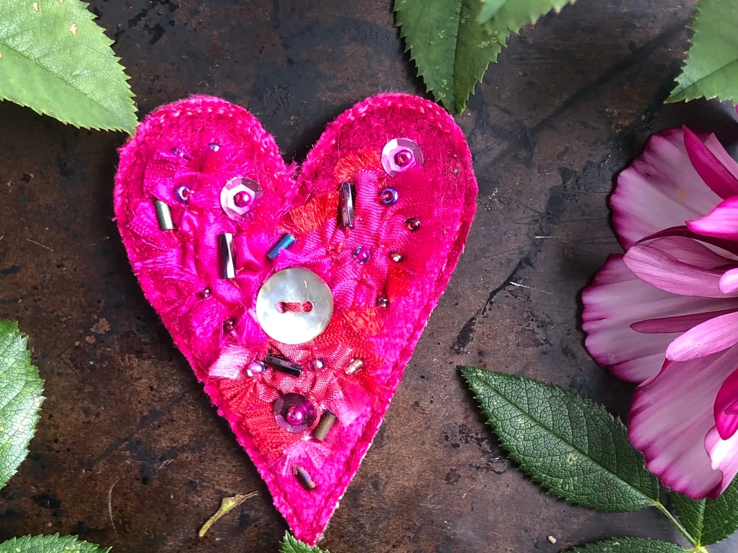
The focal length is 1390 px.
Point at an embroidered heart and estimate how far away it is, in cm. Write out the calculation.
Position in the image: (298, 272)
Edges: (251, 114), (315, 540)
Size in the image = √((315 - 251)² + (540 - 114)²) = 431 px
True size ≈ 7.0 cm
Depth = focal length · true size / size in the image = 1390 · 7.0 / 431 = 22.6 cm
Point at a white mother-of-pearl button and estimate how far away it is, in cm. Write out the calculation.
Position in the image: (294, 295)
Edges: (269, 336), (318, 274)
Size in the image = √((318 - 269)² + (336 - 274)²) = 79 px
True size ≈ 1.3 cm
Depth = focal length · true size / size in the image = 1390 · 1.3 / 79 = 22.9 cm
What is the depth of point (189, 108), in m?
0.22
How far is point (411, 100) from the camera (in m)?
0.22
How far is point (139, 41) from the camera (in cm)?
22.4
